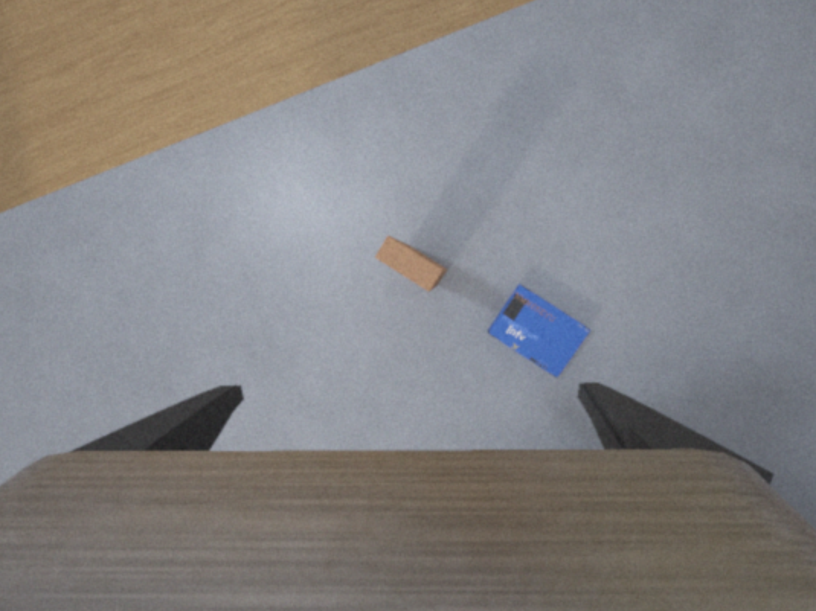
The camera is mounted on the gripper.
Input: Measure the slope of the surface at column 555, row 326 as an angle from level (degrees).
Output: 0°
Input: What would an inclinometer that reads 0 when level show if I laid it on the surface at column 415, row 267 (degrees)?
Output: 1°
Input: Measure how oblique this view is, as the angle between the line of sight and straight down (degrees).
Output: 10°
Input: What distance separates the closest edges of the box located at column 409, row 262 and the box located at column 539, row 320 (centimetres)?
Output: 7 centimeters
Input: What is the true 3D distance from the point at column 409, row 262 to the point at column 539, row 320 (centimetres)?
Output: 17 centimeters
